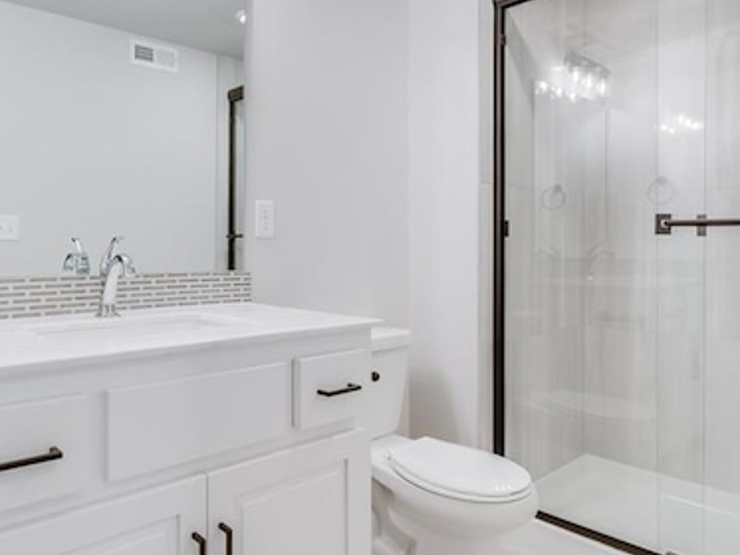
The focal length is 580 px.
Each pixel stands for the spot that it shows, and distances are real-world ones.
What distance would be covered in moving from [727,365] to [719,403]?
0.16m

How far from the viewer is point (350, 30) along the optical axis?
2.25m

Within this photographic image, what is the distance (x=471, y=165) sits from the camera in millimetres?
2392

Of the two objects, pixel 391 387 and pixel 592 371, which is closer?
pixel 391 387

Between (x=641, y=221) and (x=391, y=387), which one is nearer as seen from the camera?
(x=391, y=387)

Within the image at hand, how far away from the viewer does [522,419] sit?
8.43 ft

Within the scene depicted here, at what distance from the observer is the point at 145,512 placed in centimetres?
100

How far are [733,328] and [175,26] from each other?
7.90 feet

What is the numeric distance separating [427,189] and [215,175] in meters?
1.02

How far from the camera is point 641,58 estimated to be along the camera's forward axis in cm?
254

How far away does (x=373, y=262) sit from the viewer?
7.88ft

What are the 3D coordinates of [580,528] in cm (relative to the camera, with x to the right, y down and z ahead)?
(77, 95, 242)

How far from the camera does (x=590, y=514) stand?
8.20 feet

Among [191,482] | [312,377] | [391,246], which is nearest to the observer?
[191,482]

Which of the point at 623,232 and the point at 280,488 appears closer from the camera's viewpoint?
the point at 280,488

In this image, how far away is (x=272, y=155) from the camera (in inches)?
77.0

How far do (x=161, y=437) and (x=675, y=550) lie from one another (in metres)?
1.99

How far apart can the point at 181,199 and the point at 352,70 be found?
92 cm

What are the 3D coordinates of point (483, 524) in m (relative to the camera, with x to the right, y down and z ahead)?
(0.28, 0.66, 1.66)

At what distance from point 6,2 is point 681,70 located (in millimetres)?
2469

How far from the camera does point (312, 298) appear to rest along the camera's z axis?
83.6 inches

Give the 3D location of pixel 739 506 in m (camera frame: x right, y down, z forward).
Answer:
(1.37, 0.86, 2.53)

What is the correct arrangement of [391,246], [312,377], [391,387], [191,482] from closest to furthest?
1. [191,482]
2. [312,377]
3. [391,387]
4. [391,246]
